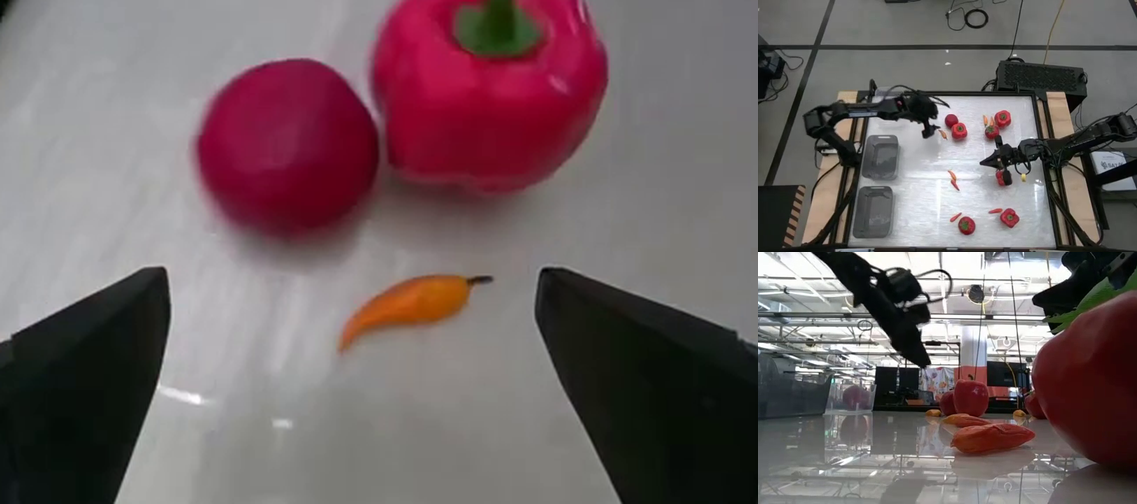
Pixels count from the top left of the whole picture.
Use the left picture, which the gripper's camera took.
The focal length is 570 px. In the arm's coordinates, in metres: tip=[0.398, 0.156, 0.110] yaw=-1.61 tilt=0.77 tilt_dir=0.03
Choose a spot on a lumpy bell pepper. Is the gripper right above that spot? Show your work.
Lumpy bell pepper: pixel (487, 55)
Spot straight below the gripper: (354, 377)
Gap right in the picture ≈ 0.042 m
Gap up in the picture ≈ 0.082 m
Picture right, in the arm's axes = (cos(yaw), sin(yaw)) = (cos(-1.61), sin(-1.61)) = (-0.039, -0.999)
Picture up, in the arm's axes = (-sin(yaw), cos(yaw)) = (0.999, -0.039)
Move = gap right × picture right + gap up × picture up = 0.042 × (-0.039, -0.999) + 0.082 × (0.999, -0.039) = (0.080, -0.045) m
New position = tip + move = (0.398, 0.156) + (0.080, -0.045) = (0.478, 0.111) m
Length of the move = √(0.080² + (-0.045)²) = 0.092 m
Lined up (within 0.02 m)? 0.092 ≥ 0.02, so no
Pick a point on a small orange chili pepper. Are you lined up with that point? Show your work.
Small orange chili pepper: pixel (408, 305)
Spot straight below the gripper: (354, 377)
Gap right in the picture ≈ 0.021 m
Gap up in the picture ≈ 0.025 m
Picture right, in the arm's axes = (cos(yaw), sin(yaw)) = (cos(-1.61), sin(-1.61)) = (-0.039, -0.999)
Picture up, in the arm's axes = (-sin(yaw), cos(yaw)) = (0.999, -0.039)
Move = gap right × picture right + gap up × picture up = 0.021 × (-0.039, -0.999) + 0.025 × (0.999, -0.039) = (0.024, -0.022) m
New position = tip + move = (0.398, 0.156) + (0.024, -0.022) = (0.422, 0.134) m
Length of the move = √(0.024² + (-0.022)²) = 0.033 m
Lined up (within 0.02 m)? 0.033 ≥ 0.02, so no
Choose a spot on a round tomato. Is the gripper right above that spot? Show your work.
Round tomato: pixel (287, 146)
Spot straight below the gripper: (354, 377)
Gap right in the picture ≈ -0.018 m
Gap up in the picture ≈ 0.063 m
Picture right, in the arm's axes = (cos(yaw), sin(yaw)) = (cos(-1.61), sin(-1.61)) = (-0.039, -0.999)
Picture up, in the arm's axes = (-sin(yaw), cos(yaw)) = (0.999, -0.039)
Move = gap right × picture right + gap up × picture up = -0.018 × (-0.039, -0.999) + 0.063 × (0.999, -0.039) = (0.064, 0.016) m
New position = tip + move = (0.398, 0.156) + (0.064, 0.016) = (0.462, 0.172) m
Length of the move = √(0.064² + 0.016²) = 0.066 m
Lined up (within 0.02 m)? 0.066 ≥ 0.02, so no
